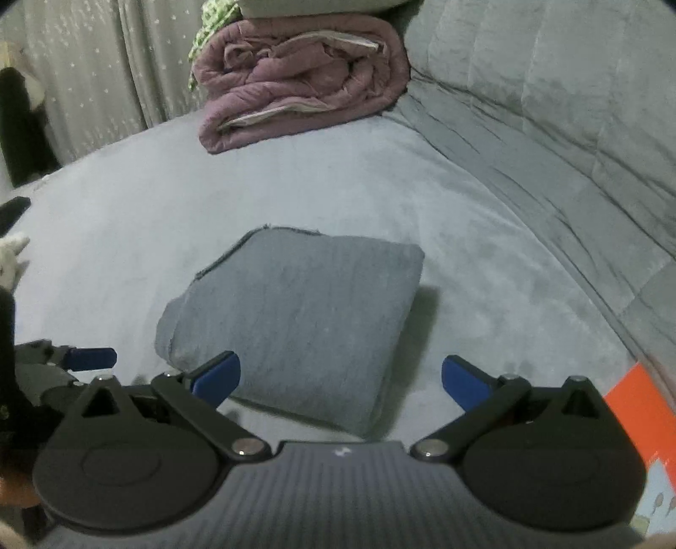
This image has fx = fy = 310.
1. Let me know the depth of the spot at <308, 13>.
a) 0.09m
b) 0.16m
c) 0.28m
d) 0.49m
d
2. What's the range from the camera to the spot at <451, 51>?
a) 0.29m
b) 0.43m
b
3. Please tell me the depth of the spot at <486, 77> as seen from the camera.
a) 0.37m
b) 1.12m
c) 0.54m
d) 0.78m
a
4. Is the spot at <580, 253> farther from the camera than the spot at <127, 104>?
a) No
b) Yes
a
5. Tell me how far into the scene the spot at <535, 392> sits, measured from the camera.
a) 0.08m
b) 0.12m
a
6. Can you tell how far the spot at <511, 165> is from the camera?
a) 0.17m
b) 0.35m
b
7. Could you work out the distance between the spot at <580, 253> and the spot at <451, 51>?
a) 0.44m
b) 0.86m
a
